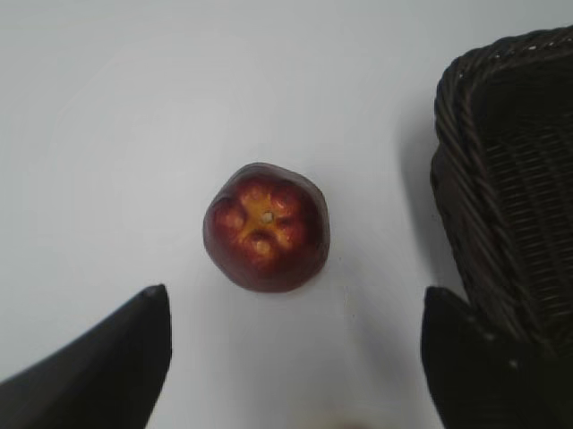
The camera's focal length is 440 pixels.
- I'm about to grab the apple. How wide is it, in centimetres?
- 6.4cm
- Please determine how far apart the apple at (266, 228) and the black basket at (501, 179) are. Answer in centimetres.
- 19.2cm
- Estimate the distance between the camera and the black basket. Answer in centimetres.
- 32.0cm
